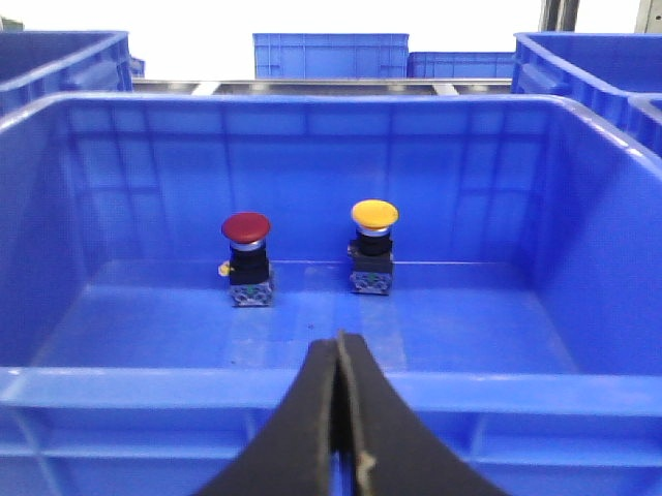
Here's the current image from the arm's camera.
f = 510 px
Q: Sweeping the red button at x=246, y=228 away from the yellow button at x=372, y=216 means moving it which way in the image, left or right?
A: left
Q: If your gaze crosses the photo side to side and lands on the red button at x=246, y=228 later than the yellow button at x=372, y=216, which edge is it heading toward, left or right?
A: left
